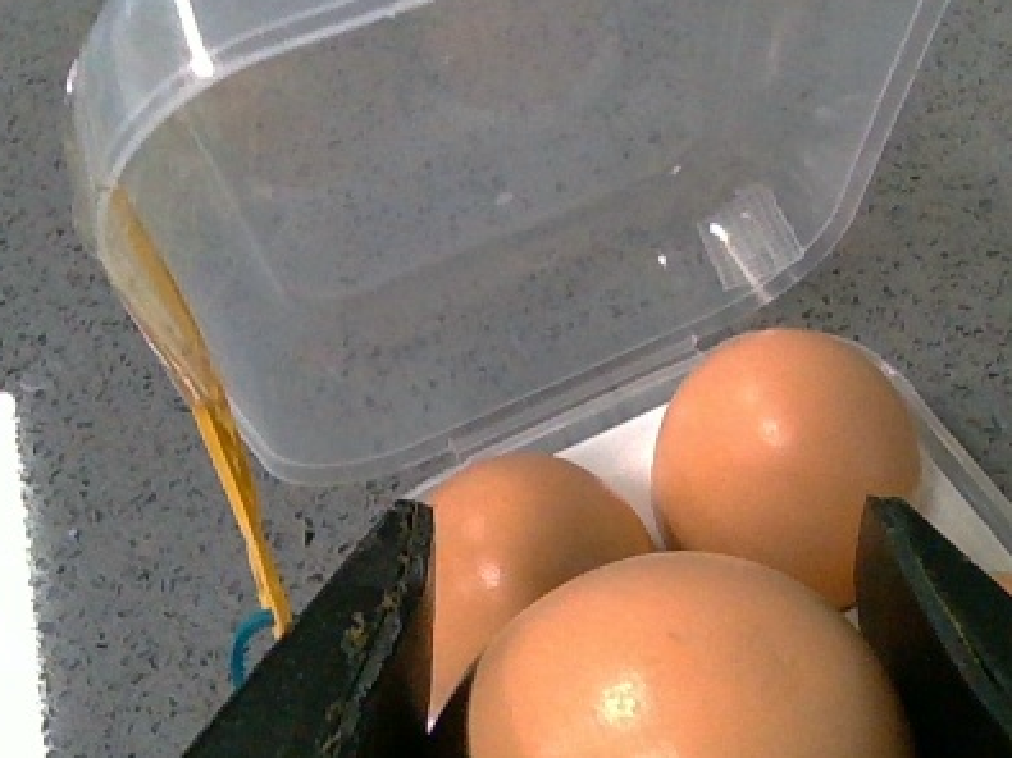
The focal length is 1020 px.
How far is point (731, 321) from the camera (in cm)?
23.2
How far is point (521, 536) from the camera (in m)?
0.139
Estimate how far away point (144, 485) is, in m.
0.223
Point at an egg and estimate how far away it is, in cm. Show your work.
Position in the image: (693, 741)
Edge pixels: (454, 729), (905, 729)
Span in the image = 905 - 454 = 451 px
Physical span: about 3.5 cm
Depth = focal length * physical span / span in the image = 1020 * 3.5 / 451 = 7.9 cm
